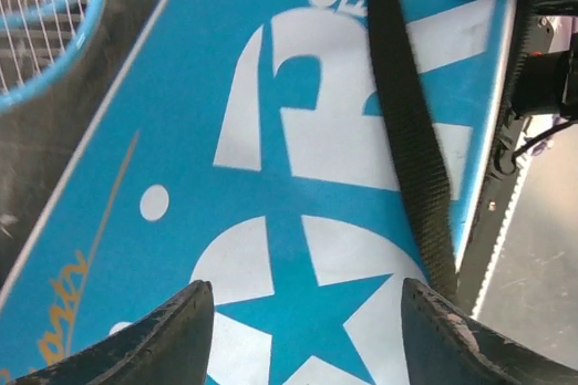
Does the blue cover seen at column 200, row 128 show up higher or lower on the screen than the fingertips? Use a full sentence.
The blue cover seen at column 200, row 128 is higher in the photo.

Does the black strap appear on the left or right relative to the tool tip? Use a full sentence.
With respect to the fingers, the black strap is located on the right.

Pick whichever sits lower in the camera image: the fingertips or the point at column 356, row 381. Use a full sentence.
In the camera image, the point at column 356, row 381 appears lower than the fingertips.

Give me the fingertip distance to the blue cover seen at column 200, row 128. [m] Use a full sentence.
The gap from the gripper tips to the blue cover is around 0.100m.

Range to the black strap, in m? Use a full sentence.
The estimated depth of the black strap from the camera is 0.178m.

